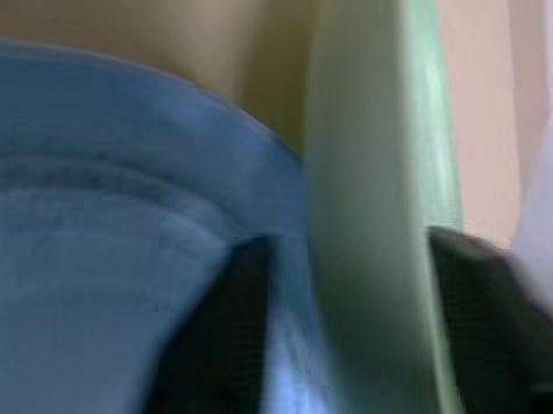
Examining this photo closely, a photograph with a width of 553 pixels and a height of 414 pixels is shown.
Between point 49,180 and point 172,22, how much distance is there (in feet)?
0.184

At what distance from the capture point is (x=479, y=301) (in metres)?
0.069

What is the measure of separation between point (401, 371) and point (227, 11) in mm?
119

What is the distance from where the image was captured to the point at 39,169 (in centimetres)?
10.3

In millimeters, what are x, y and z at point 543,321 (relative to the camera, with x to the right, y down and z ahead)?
(40, 17, 66)

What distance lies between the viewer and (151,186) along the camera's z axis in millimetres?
121

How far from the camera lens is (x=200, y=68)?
0.138 metres

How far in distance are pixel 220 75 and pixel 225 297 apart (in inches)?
3.50

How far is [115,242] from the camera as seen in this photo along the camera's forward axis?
0.119 meters

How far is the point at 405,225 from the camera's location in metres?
0.071

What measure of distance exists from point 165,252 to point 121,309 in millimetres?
19

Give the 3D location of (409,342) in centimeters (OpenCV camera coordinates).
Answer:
(2.1, 2.2, 7.2)

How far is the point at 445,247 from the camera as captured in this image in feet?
0.262

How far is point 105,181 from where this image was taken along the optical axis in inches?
4.47

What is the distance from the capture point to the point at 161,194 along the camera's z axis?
0.404ft

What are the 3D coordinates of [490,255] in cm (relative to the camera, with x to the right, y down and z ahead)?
(3.8, 0.8, 7.8)

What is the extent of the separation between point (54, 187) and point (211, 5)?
7.3 cm

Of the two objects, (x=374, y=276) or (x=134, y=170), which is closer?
(x=374, y=276)

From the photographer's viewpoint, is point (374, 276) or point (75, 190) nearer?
point (374, 276)

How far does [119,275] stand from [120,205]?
1.8 centimetres

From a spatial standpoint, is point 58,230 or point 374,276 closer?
point 374,276
